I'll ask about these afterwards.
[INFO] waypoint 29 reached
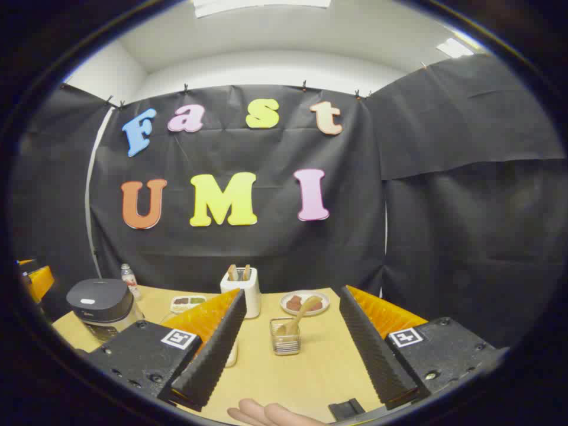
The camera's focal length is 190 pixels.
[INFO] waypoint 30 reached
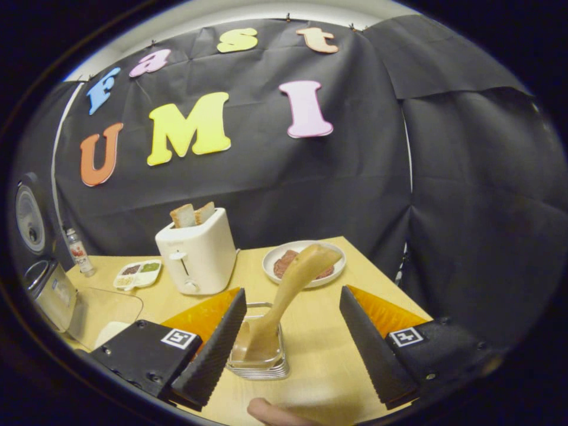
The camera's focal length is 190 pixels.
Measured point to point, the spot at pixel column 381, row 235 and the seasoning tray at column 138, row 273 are 935 millimeters apart.
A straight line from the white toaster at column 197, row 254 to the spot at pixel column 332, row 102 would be 736 millimeters long.
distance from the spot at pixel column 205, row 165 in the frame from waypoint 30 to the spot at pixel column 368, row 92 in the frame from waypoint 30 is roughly 767 millimeters
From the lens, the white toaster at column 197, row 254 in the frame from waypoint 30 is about 330 millimeters away.
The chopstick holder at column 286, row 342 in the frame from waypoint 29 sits 389 millimeters from the camera.
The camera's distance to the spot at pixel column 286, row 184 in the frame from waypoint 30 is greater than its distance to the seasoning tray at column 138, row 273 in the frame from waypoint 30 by 251 millimeters.
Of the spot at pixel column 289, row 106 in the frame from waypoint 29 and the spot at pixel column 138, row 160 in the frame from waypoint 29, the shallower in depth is the spot at pixel column 138, row 160 in the frame from waypoint 29.
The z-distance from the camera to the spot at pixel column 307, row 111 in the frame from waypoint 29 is 1078 millimeters.
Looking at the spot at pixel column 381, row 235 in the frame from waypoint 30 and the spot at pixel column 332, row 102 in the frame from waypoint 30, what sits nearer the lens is the spot at pixel column 332, row 102 in the frame from waypoint 30.
